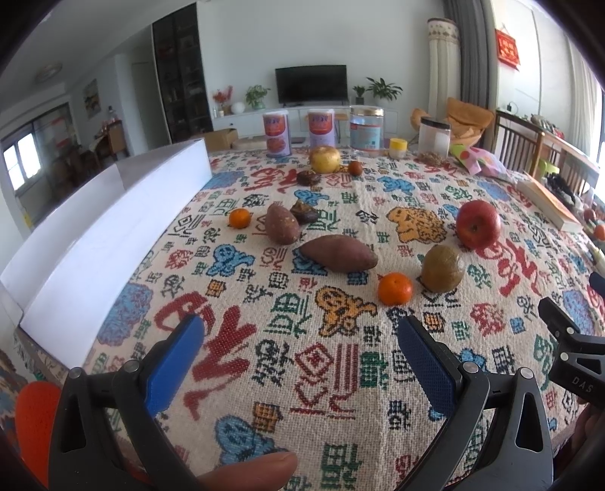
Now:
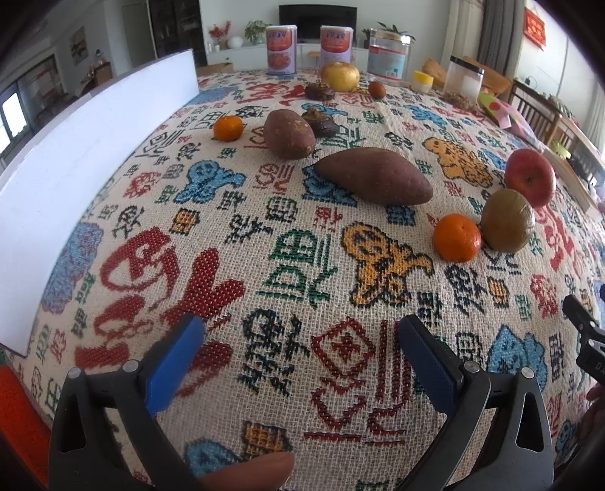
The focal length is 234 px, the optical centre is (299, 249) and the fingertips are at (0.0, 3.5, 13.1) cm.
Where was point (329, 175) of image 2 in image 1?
[309, 255]
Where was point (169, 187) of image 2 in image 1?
[201, 263]
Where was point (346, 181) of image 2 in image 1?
[319, 259]
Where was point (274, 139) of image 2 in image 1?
[271, 231]
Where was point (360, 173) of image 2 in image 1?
[326, 255]
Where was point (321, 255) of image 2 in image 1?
[302, 308]
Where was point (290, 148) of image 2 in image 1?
[282, 239]
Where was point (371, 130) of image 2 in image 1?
[345, 212]
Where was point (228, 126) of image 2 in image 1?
[239, 218]
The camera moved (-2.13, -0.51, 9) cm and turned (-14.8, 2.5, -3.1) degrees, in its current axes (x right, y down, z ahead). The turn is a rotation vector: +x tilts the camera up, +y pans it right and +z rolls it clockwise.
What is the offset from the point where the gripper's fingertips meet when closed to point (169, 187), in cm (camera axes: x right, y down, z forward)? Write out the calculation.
Match in image 1: (201, 263)
Lens distortion: too large to triangulate
Estimated depth ≈ 17.8 cm
Right of the camera ≈ -11.4 cm
Down from the camera ≈ -5.5 cm
From the fingertips = (right, down, depth) − fingertips = (-11.4, -5.5, 17.8) − (0.0, 3.5, 13.1) = (-11.4, -9.0, 4.7) cm
Between the fingers? no
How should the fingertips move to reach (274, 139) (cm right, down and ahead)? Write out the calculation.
Match in image 1: (271, 231)
Lens distortion: too large to triangulate
Estimated depth ≈ 17.2 cm
Right of the camera ≈ -2.0 cm
Down from the camera ≈ -8.9 cm
From the fingertips = (right, down, depth) − fingertips = (-2.0, -8.9, 17.2) − (0.0, 3.5, 13.1) = (-2.0, -12.4, 4.1) cm
Between the fingers? no
